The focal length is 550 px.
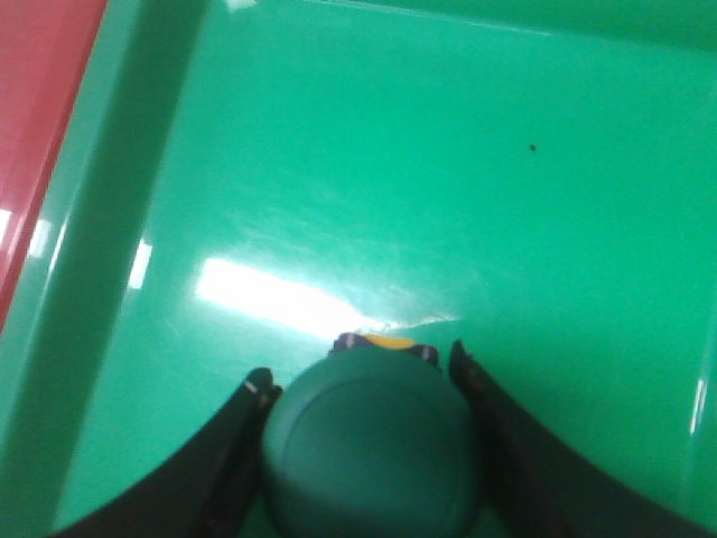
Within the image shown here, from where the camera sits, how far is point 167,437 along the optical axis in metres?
0.212

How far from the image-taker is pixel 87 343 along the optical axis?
21.3cm

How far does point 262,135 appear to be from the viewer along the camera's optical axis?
226mm

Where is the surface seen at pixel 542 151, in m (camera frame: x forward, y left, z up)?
(0.209, -0.071, 0.039)

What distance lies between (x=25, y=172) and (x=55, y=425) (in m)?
0.095

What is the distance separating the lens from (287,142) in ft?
0.735

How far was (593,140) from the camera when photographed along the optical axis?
207 mm

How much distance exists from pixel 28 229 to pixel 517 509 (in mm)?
198

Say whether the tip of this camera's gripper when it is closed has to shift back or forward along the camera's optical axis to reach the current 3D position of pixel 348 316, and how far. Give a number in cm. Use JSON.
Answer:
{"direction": "forward", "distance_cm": 9.3}

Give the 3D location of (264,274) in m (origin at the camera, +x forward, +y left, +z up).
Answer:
(0.217, 0.035, -0.007)

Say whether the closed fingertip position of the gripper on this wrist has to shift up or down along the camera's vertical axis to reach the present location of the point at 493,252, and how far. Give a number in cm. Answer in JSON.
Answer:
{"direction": "up", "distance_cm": 3.3}

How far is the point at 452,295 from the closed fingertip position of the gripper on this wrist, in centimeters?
9.7

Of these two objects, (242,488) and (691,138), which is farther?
(691,138)

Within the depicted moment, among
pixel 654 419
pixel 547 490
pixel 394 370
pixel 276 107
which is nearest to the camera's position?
pixel 547 490

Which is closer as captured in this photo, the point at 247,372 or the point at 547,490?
the point at 547,490

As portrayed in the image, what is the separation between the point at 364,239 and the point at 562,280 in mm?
74

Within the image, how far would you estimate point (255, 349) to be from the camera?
0.697 ft

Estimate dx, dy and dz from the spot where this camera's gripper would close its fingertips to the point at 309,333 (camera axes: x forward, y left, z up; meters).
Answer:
(0.094, 0.020, 0.002)

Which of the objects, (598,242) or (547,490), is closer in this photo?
(547,490)

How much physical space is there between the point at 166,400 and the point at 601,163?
187 mm

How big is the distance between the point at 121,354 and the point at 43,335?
3.0 centimetres

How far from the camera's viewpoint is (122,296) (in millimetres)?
221

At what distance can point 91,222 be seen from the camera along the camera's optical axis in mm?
207

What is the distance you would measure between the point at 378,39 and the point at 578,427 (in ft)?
0.542

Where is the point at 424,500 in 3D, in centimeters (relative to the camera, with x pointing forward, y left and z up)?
(9.0, -1.1, -4.0)

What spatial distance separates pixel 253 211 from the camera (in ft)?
0.726

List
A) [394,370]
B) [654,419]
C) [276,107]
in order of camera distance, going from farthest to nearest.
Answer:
[276,107] → [654,419] → [394,370]
